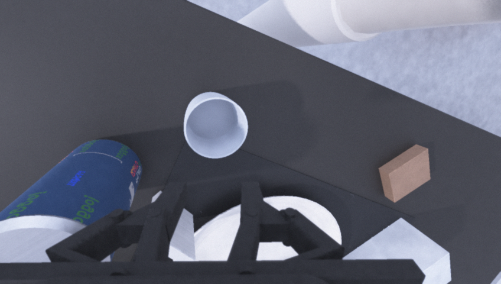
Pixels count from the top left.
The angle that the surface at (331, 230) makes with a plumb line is 61 deg.
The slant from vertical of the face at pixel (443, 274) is 90 deg.
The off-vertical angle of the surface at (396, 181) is 90 deg.
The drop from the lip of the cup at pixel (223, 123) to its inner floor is 4.4 cm.
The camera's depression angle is 63 deg.
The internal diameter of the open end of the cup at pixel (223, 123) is 5.5 cm.
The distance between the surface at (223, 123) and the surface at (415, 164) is 31.0 cm.
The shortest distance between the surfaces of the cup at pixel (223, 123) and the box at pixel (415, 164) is 25.3 cm.
